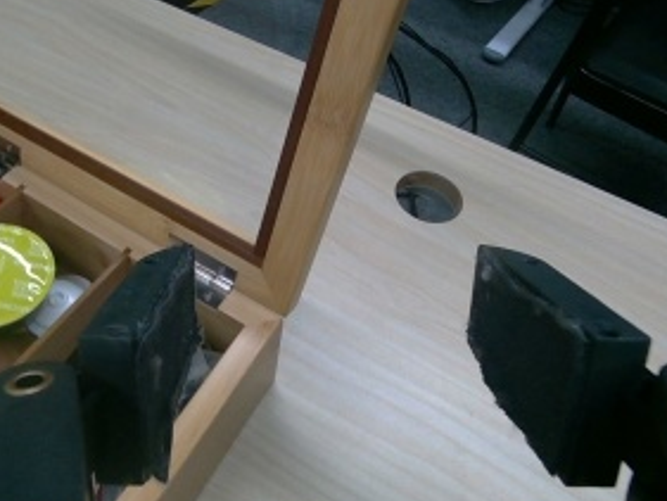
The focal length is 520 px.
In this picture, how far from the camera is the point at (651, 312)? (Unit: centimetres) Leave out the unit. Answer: 35.5
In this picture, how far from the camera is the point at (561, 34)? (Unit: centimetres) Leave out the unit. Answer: 177.4
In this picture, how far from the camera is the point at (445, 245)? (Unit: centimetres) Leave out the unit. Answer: 36.2
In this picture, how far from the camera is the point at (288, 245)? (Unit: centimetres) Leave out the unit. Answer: 21.3
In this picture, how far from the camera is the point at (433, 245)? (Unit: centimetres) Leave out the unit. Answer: 36.0
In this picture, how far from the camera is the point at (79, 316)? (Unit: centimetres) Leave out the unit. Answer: 21.8
